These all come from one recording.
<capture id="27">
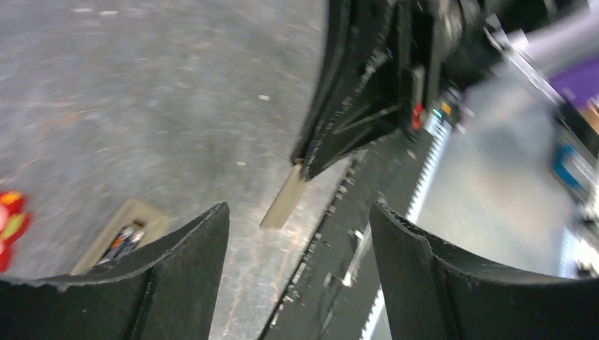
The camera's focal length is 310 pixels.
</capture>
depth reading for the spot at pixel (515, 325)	5.4 centimeters
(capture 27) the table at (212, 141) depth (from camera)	36.9 centimeters
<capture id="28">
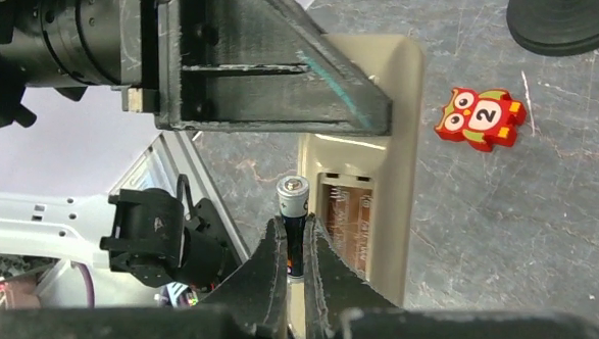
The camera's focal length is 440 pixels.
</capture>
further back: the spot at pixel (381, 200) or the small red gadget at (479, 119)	the small red gadget at (479, 119)
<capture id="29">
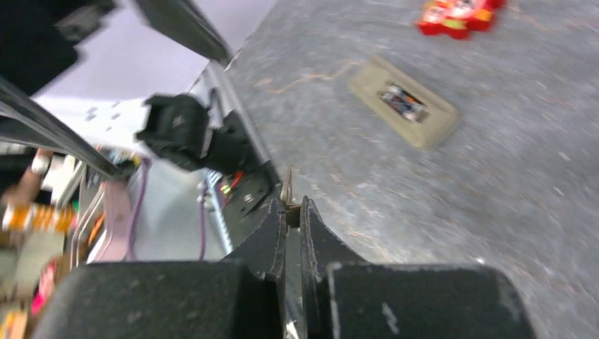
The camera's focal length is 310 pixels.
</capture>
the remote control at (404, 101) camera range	30.0 centimeters
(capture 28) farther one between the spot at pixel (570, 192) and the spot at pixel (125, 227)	the spot at pixel (125, 227)
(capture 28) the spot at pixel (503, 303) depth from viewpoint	33.7 centimeters
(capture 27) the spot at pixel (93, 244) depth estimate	28.9 centimeters
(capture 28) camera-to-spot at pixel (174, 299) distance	56.5 centimeters
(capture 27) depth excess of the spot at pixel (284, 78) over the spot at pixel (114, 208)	11.7 centimeters
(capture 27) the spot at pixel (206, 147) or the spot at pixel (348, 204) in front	the spot at pixel (206, 147)
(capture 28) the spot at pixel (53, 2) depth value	19.9 centimeters
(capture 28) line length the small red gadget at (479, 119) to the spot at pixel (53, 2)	33.6 centimeters
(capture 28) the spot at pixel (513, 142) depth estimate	38.4 centimeters
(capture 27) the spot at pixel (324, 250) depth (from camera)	39.3 centimeters
